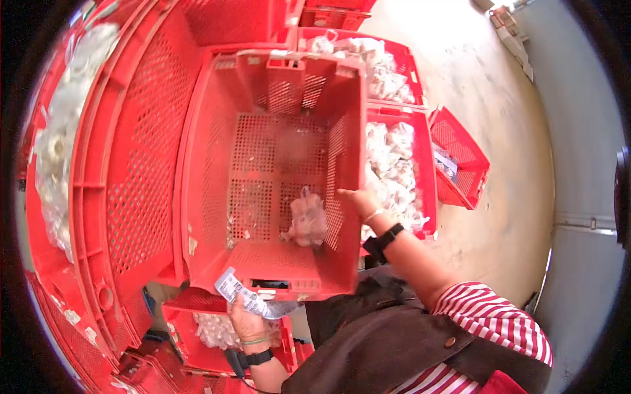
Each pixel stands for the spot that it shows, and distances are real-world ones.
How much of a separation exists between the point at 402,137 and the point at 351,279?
65.1 cm

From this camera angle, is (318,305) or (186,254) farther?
(318,305)

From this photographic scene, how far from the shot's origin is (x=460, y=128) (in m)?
1.046

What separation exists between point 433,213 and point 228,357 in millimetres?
937

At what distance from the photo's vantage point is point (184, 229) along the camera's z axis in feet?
1.216

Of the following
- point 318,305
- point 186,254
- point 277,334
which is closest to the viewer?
point 186,254

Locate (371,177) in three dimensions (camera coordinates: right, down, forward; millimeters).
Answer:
(202, -88, 822)

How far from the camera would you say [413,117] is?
810 millimetres

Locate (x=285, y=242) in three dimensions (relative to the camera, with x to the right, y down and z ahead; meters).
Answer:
(-0.135, 0.156, 0.710)

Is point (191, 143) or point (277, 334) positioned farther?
point (277, 334)

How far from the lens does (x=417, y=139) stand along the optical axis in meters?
0.869

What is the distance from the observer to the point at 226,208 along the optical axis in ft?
2.193

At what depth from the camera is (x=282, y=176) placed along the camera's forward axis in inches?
28.64

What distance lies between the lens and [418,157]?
35.41 inches

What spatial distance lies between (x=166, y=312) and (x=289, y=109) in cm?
107.0

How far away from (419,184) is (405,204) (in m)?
0.155

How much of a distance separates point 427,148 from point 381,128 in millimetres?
254

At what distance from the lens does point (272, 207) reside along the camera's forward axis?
72.0 centimetres

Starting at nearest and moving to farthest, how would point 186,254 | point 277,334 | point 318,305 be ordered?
point 186,254 < point 318,305 < point 277,334

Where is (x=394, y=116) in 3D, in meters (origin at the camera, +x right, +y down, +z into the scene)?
(0.322, -0.370, 0.808)

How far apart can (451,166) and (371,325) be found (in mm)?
1373

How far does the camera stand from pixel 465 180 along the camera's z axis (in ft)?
3.953
